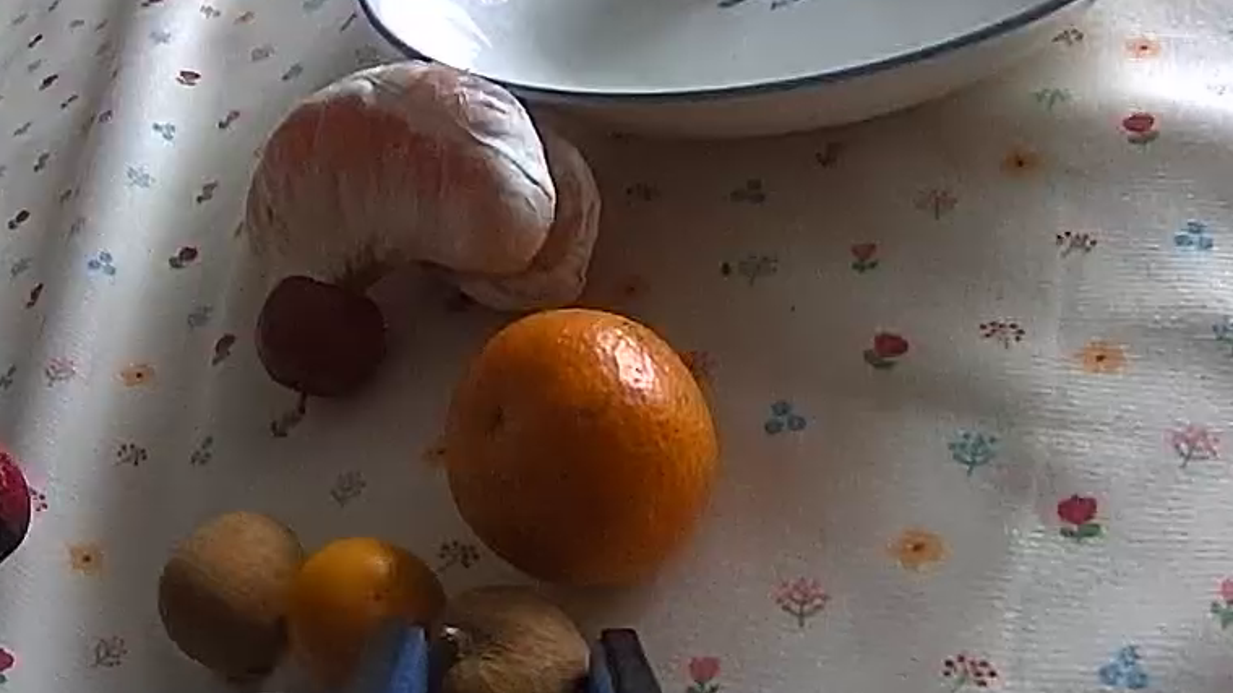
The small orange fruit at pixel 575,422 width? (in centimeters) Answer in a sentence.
The real-world width of the small orange fruit at pixel 575,422 is close to 4.2 cm.
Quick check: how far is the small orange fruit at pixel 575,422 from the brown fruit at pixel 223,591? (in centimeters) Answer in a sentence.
Going straight from the small orange fruit at pixel 575,422 to the brown fruit at pixel 223,591 covers 6.8 cm.
